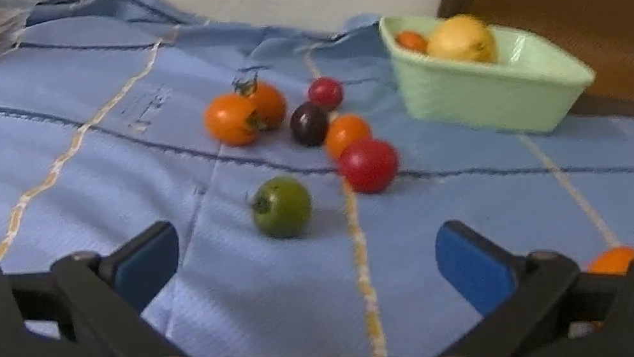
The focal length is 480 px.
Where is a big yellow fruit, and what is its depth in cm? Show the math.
Location: (462, 37)
Opposite edges: (430, 35), (495, 39)
Size in the image = sqrt((495 - 430)^2 + (39 - 35)^2) = 65 px
Physical size: about 5.8 cm
Depth = focal length * physical size / size in the image = 480 * 5.8 / 65 = 42.8 cm
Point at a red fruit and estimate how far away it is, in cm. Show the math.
Location: (367, 164)
Opposite edges: (352, 142), (388, 186)
Size in the image = sqrt((388 - 352)^2 + (186 - 142)^2) = 57 px
Physical size: about 3.0 cm
Depth = focal length * physical size / size in the image = 480 * 3.0 / 57 = 25.3 cm
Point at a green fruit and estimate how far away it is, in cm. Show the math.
Location: (282, 204)
Opposite edges: (265, 234), (297, 181)
Size in the image = sqrt((297 - 265)^2 + (234 - 181)^2) = 62 px
Physical size: about 2.7 cm
Depth = focal length * physical size / size in the image = 480 * 2.7 / 62 = 20.9 cm
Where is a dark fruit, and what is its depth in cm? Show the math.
Location: (310, 124)
Opposite edges: (302, 144), (316, 104)
Size in the image = sqrt((316 - 302)^2 + (144 - 104)^2) = 42 px
Physical size: about 2.6 cm
Depth = focal length * physical size / size in the image = 480 * 2.6 / 42 = 29.7 cm
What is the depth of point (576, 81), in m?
0.32
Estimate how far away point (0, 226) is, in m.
0.18
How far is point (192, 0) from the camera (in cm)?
49.7
